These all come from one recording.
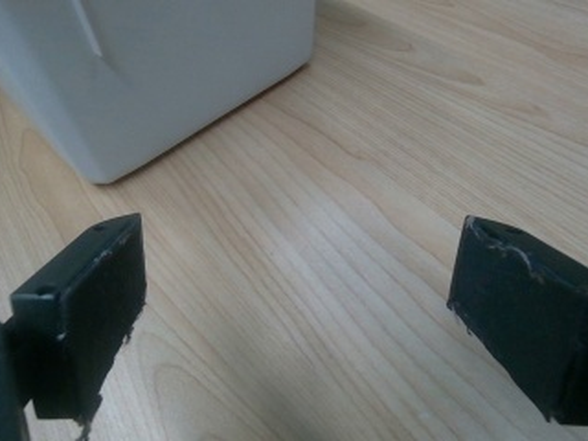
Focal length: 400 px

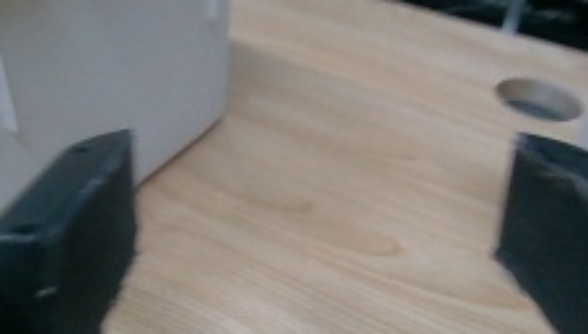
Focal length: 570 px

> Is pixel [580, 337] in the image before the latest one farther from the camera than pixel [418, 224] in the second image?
No.
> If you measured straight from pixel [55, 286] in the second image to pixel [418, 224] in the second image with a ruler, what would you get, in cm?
20.1 cm.
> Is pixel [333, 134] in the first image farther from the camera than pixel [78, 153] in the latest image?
Yes.
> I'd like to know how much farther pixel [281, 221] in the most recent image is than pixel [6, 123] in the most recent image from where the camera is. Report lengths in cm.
7.6 cm.
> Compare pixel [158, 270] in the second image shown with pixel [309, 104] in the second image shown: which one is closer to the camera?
Pixel [158, 270] in the second image shown.
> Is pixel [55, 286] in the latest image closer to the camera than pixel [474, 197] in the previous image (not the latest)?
Yes.
